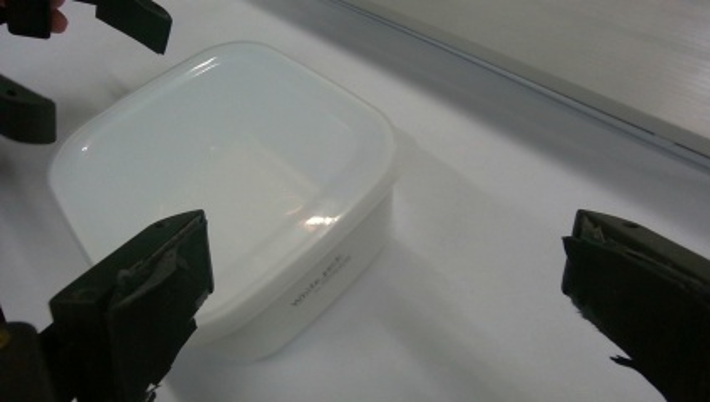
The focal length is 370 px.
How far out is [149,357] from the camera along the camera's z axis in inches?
2.48

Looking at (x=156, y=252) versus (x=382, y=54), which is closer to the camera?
(x=156, y=252)

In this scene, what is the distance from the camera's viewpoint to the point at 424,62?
258mm

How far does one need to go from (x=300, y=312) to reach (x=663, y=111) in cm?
21.5

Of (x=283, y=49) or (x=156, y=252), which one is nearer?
(x=156, y=252)

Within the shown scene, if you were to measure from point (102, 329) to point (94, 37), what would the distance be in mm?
371

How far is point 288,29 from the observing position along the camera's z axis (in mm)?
300

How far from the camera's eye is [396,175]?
0.202 metres

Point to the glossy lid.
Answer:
(226, 158)

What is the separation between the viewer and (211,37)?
0.305m

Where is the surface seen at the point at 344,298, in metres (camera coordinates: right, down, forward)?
(-0.005, 0.046, 0.170)

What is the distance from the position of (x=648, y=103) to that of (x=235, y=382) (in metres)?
0.252

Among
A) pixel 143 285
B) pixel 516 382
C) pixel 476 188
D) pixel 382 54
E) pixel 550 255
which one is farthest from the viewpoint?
pixel 382 54

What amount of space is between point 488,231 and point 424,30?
160mm

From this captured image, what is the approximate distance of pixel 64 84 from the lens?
28.9cm

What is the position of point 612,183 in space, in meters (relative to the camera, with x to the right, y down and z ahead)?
(0.135, -0.009, 0.189)

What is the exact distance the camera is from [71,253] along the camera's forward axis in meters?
0.201

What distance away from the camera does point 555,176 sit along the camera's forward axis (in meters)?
0.195
